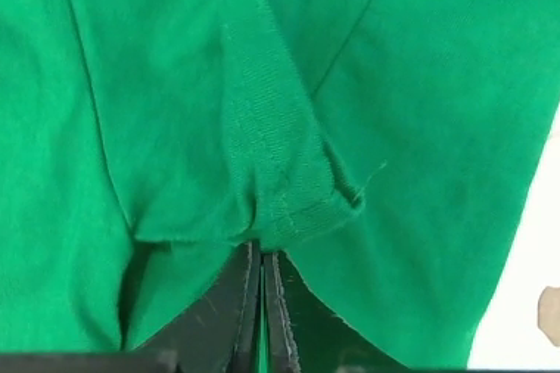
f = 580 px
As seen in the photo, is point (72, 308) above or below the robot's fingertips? below
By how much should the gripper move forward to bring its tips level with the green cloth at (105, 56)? approx. 4.8 centimetres
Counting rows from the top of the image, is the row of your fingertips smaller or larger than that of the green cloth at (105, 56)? larger
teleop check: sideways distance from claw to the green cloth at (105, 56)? left by 4.3 centimetres
